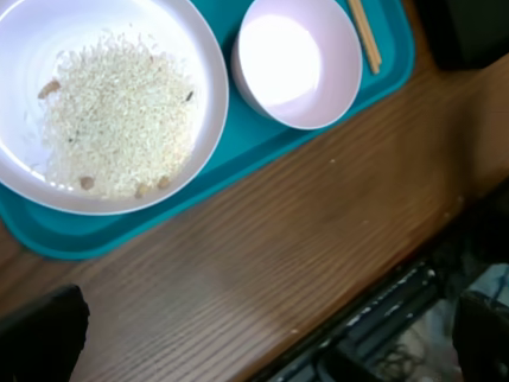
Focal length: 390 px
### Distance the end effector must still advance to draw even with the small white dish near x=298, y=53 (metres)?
0.307 metres along the approach axis.

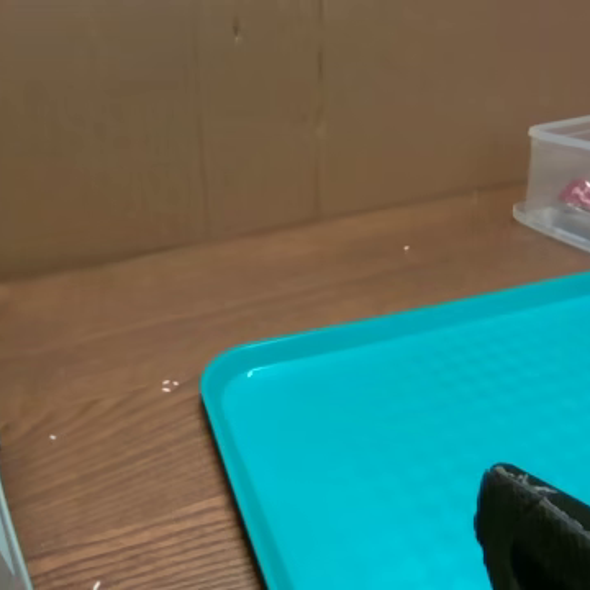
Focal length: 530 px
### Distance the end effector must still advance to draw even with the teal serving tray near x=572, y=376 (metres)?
0.241 metres along the approach axis.

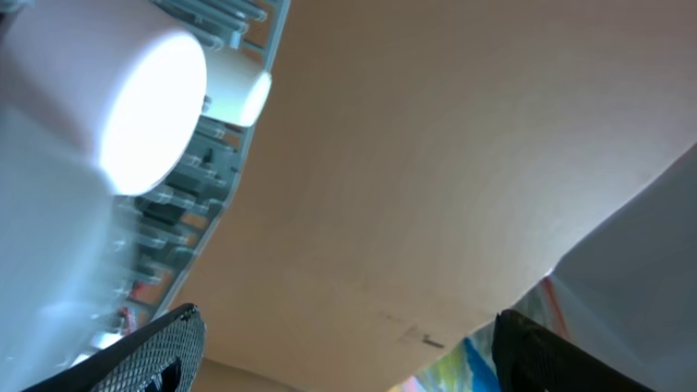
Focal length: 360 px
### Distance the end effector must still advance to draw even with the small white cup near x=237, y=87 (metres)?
0.240 metres along the approach axis.

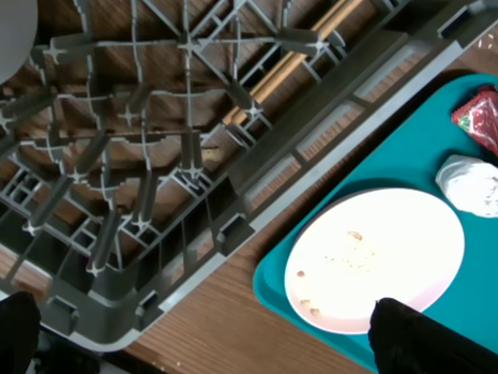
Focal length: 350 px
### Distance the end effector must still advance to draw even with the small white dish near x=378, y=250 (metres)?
0.232 metres along the approach axis.

